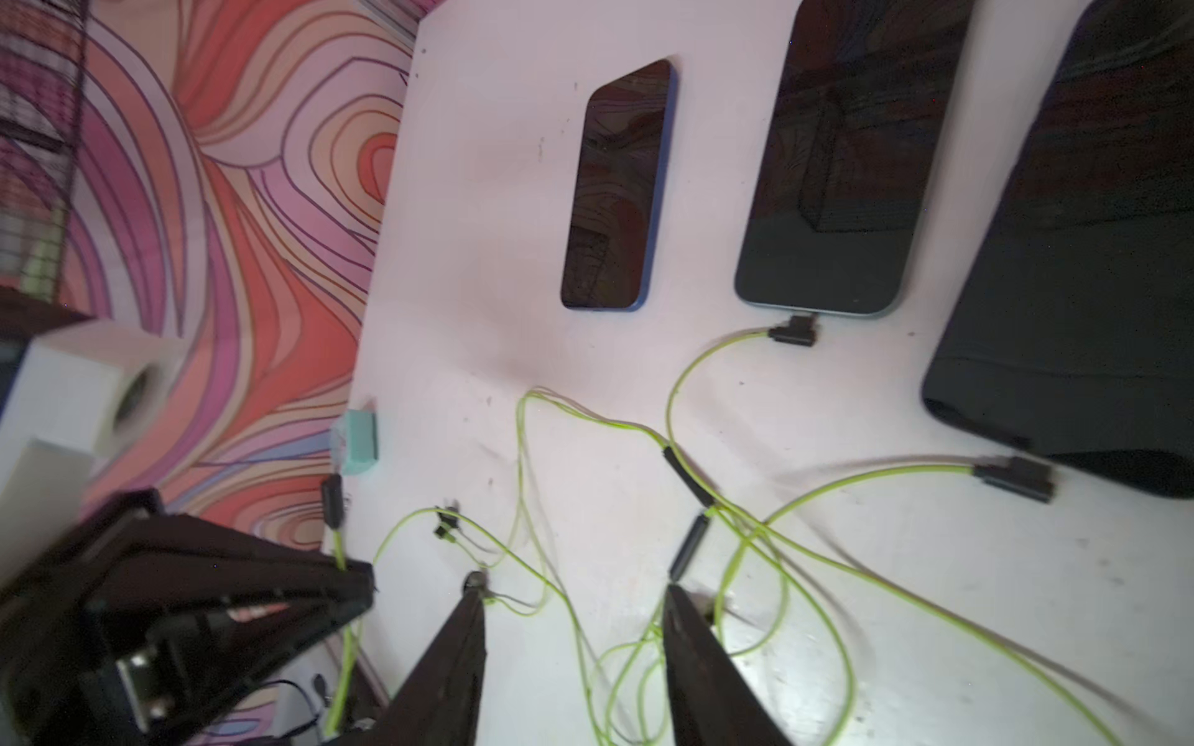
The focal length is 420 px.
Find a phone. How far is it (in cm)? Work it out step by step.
Position in the image: (872, 53)
Edge pixels: (769, 130), (930, 167)
Apparent size = √((930 - 769)² + (167 - 130)²) = 165 px
True size ≈ 7.2 cm
Distance from the camera = focal length × true size / apparent size = 420 × 7.2 / 165 = 18.3 cm
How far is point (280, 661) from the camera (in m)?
0.165
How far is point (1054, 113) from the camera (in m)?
0.148
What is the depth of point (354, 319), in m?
0.608
